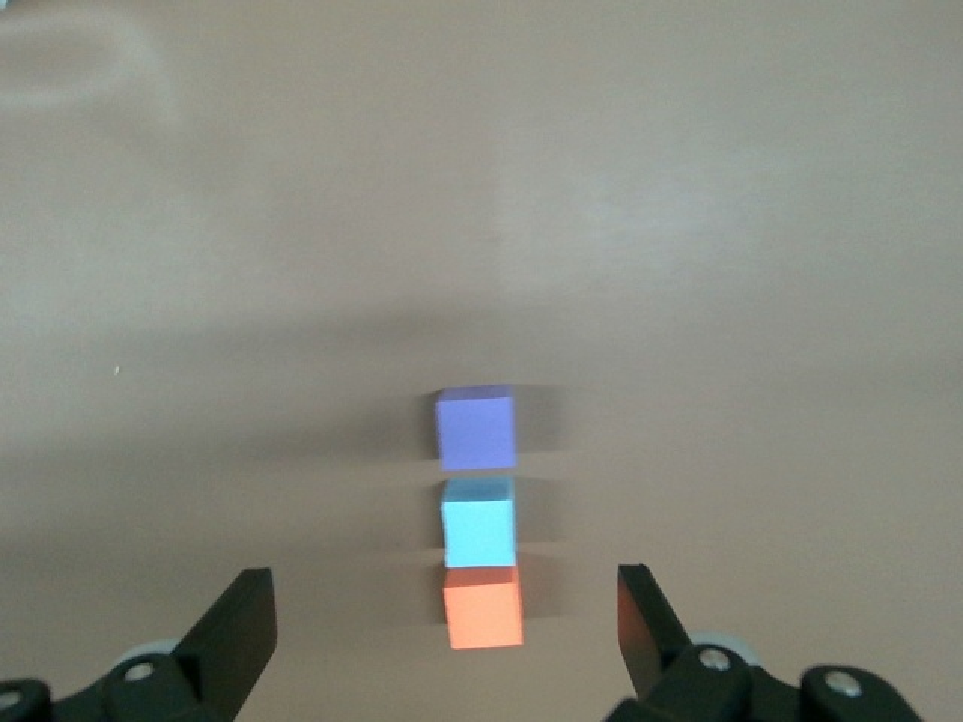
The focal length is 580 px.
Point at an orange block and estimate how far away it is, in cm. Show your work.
Pixel: (483, 594)
Opposite edges: (481, 567), (485, 647)
Span in the image = sqrt((485 - 481)**2 + (647 - 567)**2) = 80 px
Real span ~ 6.8 cm
Distance from the camera = focal length * real span / span in the image = 580 * 6.8 / 80 = 49.3 cm
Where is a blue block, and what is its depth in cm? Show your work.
Pixel: (479, 503)
Opposite edges: (477, 477), (479, 566)
Span in the image = sqrt((479 - 477)**2 + (566 - 477)**2) = 89 px
Real span ~ 7.8 cm
Distance from the camera = focal length * real span / span in the image = 580 * 7.8 / 89 = 50.8 cm
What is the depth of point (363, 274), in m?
0.52
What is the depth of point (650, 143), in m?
0.48
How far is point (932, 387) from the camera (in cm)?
50.6
